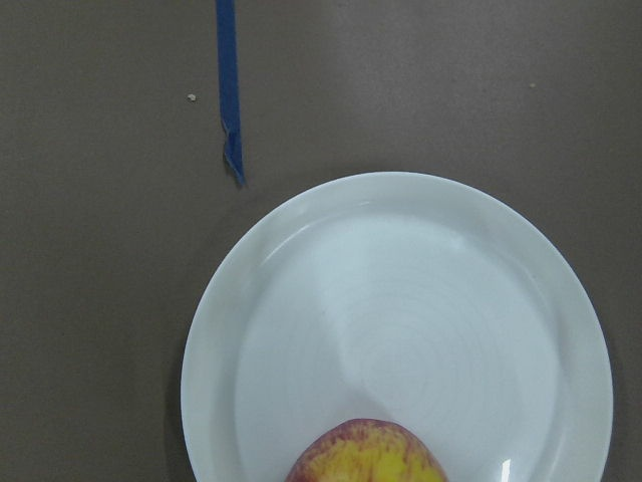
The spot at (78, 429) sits 8.0 inches from the camera.
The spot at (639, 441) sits 8.4 inches from the camera.
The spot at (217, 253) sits 8.7 inches from the camera.
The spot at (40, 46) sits 9.2 inches from the camera.
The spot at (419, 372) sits 8.3 inches from the camera.
